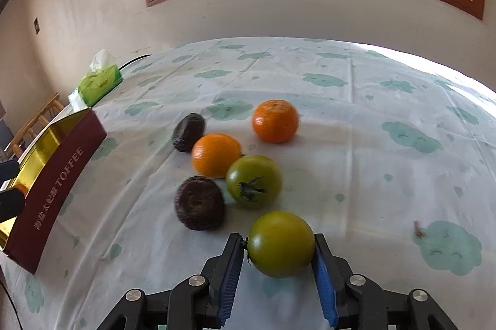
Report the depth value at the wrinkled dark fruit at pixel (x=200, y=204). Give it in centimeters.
12.9 cm

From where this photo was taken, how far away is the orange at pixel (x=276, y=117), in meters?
0.173 m

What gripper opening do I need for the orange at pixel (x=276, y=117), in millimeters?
41 mm

